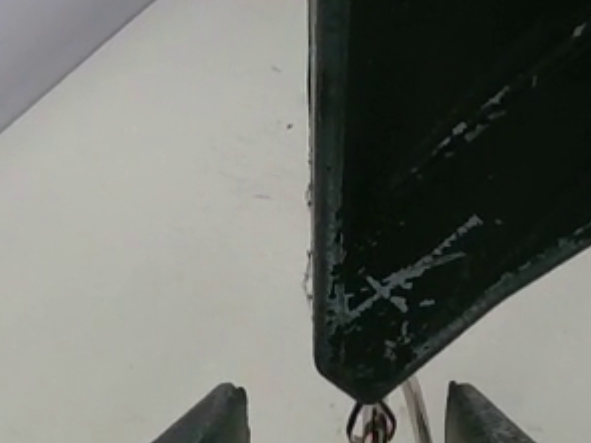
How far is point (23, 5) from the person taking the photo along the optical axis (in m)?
0.730

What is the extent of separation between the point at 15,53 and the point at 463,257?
0.696 metres

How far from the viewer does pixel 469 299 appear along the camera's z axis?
0.116m

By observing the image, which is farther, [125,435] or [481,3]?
[125,435]

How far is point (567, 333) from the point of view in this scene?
407 mm

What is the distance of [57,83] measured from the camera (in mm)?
774

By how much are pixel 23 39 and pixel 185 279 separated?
344 millimetres

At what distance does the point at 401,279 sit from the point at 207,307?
1.275ft

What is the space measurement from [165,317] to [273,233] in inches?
3.53

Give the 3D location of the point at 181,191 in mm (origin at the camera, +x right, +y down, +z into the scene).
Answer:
(-82, -21, 584)

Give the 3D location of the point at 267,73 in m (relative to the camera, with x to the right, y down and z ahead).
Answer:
(-0.022, -0.120, 0.665)

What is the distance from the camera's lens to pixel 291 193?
1.799 feet

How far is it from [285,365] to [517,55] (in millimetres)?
361

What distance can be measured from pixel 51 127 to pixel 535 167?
638mm

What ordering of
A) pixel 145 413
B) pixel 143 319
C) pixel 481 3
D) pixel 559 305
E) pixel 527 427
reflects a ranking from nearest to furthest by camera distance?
pixel 481 3, pixel 527 427, pixel 559 305, pixel 145 413, pixel 143 319

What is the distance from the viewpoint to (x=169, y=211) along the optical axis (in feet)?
1.877

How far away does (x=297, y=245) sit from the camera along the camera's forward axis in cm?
51.2

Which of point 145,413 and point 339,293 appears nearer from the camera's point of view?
point 339,293

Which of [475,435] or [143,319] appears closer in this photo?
[475,435]

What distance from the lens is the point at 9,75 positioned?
735mm

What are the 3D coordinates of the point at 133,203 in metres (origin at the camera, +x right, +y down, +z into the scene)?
(-0.118, -0.012, 0.589)

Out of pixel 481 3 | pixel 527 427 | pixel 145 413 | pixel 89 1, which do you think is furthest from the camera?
pixel 89 1

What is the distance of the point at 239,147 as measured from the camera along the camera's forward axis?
0.602m
